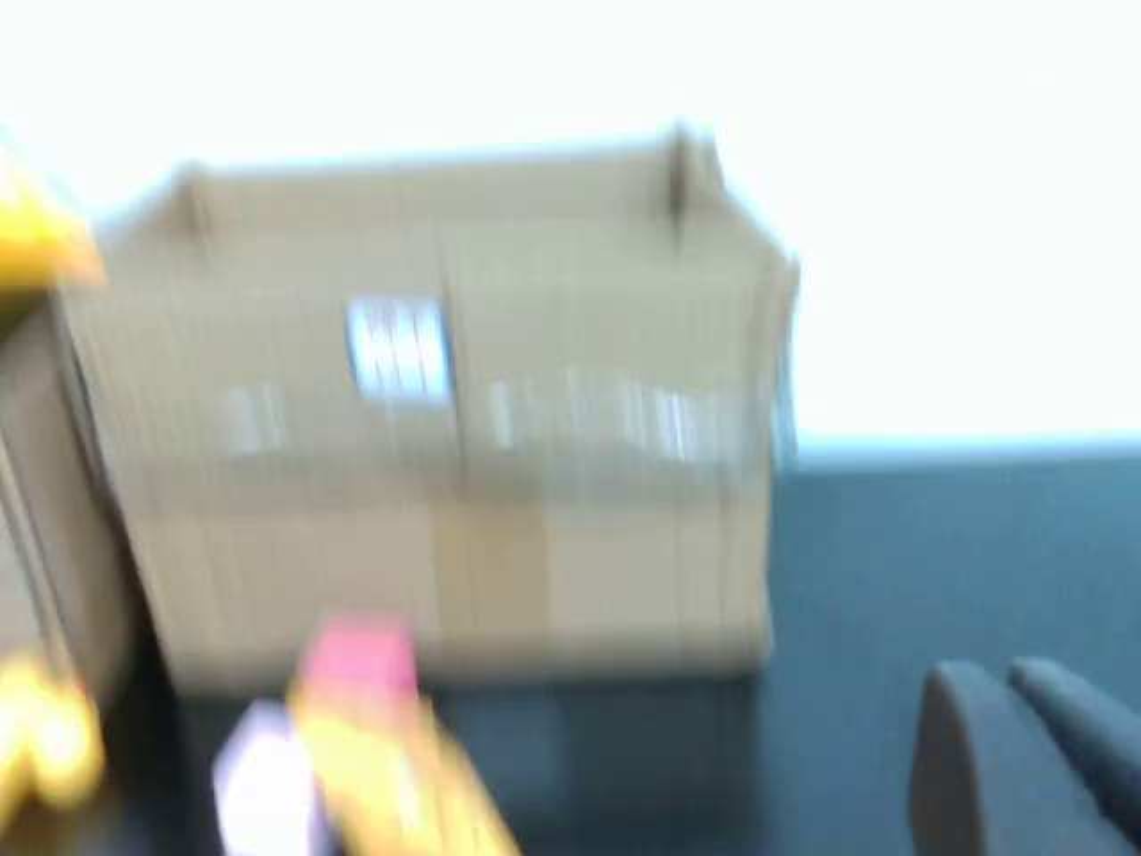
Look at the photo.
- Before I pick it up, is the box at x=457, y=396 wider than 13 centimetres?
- yes
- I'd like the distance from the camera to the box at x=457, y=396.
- 43.6 centimetres
